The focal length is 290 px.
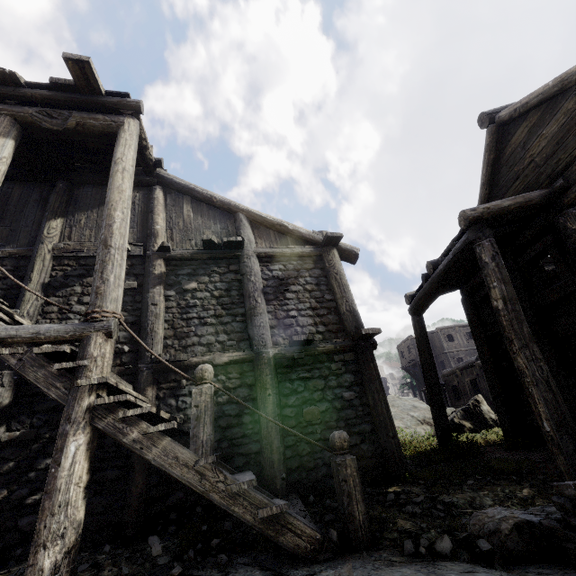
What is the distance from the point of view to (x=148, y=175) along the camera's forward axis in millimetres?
8609

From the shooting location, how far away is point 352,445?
5.99 m

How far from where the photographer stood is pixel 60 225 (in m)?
7.37

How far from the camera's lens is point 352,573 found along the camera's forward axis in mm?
2996

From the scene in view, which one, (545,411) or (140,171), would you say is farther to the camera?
(140,171)

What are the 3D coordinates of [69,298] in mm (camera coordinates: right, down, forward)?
(-4961, 235, 6547)

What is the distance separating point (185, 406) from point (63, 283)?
4.10 meters

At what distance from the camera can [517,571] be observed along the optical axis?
293cm

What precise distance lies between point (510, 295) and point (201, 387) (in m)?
5.89

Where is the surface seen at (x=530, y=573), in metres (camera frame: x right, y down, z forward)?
(2.39, 2.81, 2.83)

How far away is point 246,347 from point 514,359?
5.30m

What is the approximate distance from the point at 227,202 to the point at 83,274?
4.18m

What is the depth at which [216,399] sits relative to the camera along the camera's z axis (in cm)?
602

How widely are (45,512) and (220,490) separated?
1.86m

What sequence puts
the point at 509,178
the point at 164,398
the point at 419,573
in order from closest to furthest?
1. the point at 419,573
2. the point at 164,398
3. the point at 509,178

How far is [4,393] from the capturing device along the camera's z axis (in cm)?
534

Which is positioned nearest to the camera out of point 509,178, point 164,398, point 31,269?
point 164,398

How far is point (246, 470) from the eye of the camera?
17.7 ft

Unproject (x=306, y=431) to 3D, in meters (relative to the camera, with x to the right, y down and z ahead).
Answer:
(0.38, 2.98, 5.99)

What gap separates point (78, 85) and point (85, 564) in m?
8.51

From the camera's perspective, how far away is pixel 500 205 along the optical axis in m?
6.53

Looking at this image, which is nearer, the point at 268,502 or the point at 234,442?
the point at 268,502

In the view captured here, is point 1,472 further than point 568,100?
No
